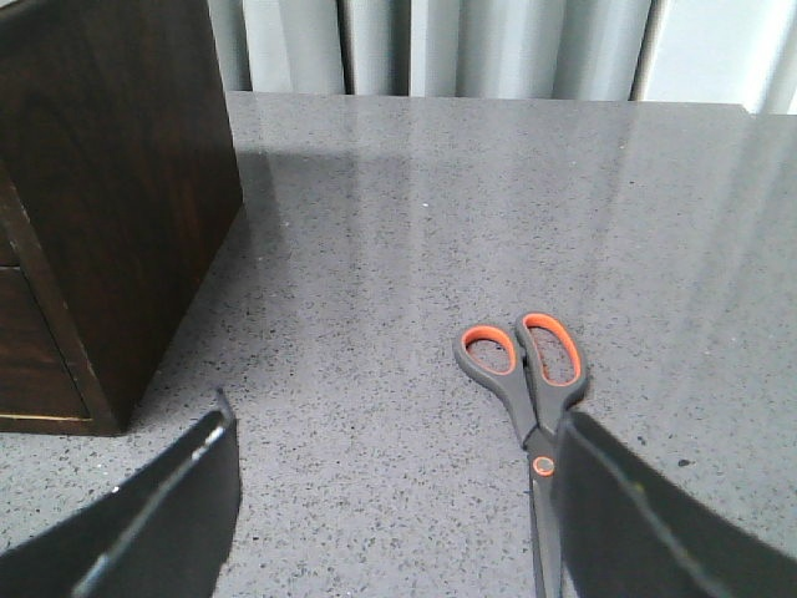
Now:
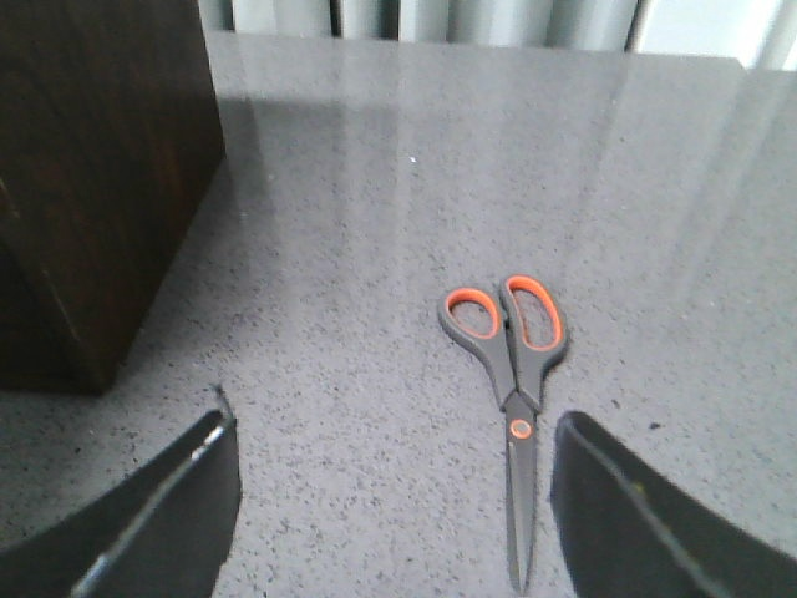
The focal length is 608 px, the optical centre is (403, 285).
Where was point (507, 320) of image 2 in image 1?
[525, 357]
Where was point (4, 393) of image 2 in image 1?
[18, 435]
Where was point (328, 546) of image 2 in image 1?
[346, 590]
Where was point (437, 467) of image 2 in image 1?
[458, 507]
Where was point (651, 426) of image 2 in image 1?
[681, 463]
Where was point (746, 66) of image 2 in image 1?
[751, 111]
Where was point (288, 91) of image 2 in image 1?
[303, 144]
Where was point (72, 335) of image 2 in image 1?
[89, 373]
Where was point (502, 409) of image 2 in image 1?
[523, 446]
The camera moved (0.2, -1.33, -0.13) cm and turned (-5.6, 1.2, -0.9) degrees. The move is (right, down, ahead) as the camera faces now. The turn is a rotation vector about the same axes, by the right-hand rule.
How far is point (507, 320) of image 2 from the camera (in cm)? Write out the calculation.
Same point in image 1: (525, 357)
Lens distortion: small
Without the rotation = (525, 357) rotated by (5.6, -1.2, 0.9) degrees = (510, 299)
Disparity in y = 299 − 320 = -21 px
Pixels from centre = 299 − 285 = 14 px
Depth = (focal length × move down − pixels from centre × move ahead) / disparity = (608 × (-1.33) − 14 × (-0.13)) / (-21) = (-808.64 − (-1.82)) / (-21) = -806.82 / (-21) = 38.4 cm
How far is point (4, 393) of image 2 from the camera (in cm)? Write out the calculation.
Same point in image 1: (18, 435)
Lens distortion: small
Without the rotation = (18, 435) rotated by (5.6, -1.2, 0.9) degrees = (5, 369)
Disparity in y = 369 − 393 = -24 px
Pixels from centre = 369 − 285 = 84 px
Depth = (focal length × move down − pixels from centre × move ahead) / disparity = (608 × (-1.33) − 84 × (-0.13)) / (-24) = (-808.64 − (-10.92)) / (-24) = -797.72 / (-24) = 33.2 cm
